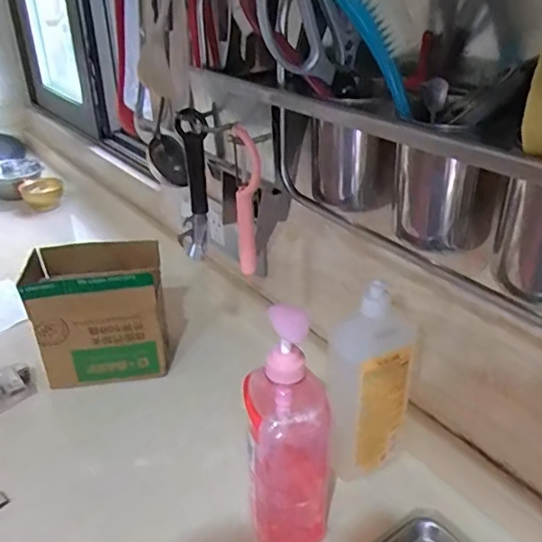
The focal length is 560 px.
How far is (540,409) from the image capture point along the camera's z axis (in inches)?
21.43

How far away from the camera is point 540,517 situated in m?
0.554

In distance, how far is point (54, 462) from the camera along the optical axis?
66.6cm

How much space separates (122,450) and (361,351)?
0.319m

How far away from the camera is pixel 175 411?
715mm

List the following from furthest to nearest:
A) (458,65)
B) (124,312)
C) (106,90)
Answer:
(106,90) → (124,312) → (458,65)

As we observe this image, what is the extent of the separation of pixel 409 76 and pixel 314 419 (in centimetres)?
30.7

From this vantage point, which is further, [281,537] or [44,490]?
[44,490]

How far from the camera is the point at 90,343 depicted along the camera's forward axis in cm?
74.1

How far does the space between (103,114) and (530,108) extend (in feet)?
3.836

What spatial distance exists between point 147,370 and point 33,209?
0.673 metres

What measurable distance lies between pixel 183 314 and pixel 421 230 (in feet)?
1.810

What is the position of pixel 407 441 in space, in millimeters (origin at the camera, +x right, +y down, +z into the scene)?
(158, 198, 644)

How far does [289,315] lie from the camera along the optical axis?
465 mm

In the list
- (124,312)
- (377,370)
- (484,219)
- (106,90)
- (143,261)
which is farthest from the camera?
(106,90)

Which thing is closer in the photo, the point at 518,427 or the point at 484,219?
the point at 484,219

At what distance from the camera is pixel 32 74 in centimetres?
148.1

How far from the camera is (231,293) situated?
3.125 ft

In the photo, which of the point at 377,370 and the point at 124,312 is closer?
the point at 377,370

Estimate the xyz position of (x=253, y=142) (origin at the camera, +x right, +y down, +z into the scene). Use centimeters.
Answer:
(-1.6, -11.9, 51.6)

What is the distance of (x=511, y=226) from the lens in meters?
0.390

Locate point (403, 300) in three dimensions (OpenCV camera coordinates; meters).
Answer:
(0.154, 0.034, 0.644)

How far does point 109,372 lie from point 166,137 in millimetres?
361
